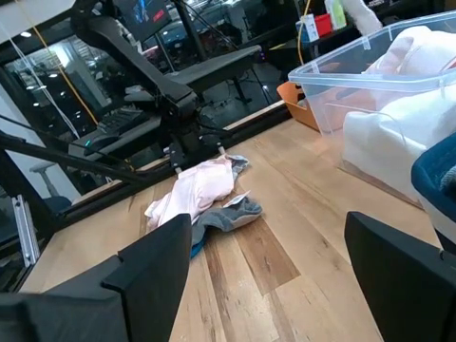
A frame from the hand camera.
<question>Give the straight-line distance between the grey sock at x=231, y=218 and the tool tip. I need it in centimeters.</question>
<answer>30.8</answer>
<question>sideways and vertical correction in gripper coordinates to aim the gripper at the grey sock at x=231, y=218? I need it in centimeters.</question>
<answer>left: 2.9 / down: 14.9</answer>
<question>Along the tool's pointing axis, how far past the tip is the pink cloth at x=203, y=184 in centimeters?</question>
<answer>37.4</answer>
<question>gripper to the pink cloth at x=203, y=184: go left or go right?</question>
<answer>left</answer>
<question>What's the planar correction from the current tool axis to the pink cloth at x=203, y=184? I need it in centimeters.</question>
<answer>left: 7.9 / down: 14.6</answer>
